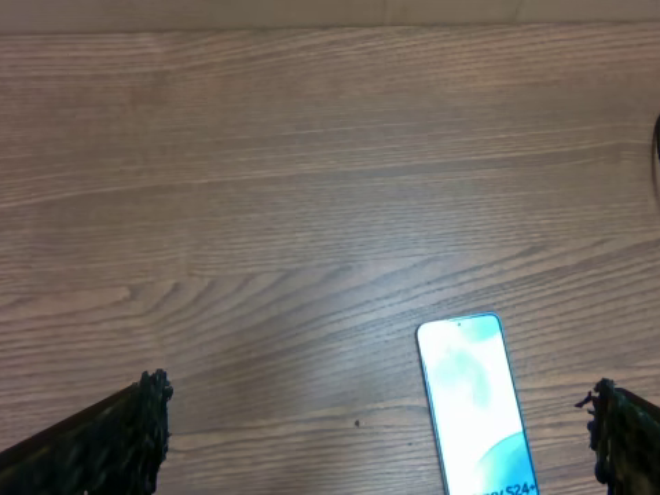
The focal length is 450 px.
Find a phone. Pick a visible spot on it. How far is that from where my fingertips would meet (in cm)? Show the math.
Where the fingertips would meet: at (380, 406), depth ~ 9.5 cm
Phone: at (486, 461), depth ~ 36.3 cm
Forward = object depth - fingertip depth = 36.3 - 9.5 = 26.8 cm
Right of the fingertips ~ 8.4 cm
Down from the fingertips ~ 14.0 cm
Distance = sqrt(forward**2 + right**2 + down**2) = sqrt(26.8**2 + 8.4**2 + 14.0**2) = 31.4 cm
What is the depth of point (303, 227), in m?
0.404
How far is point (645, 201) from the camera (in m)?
0.455
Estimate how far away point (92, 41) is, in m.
0.428
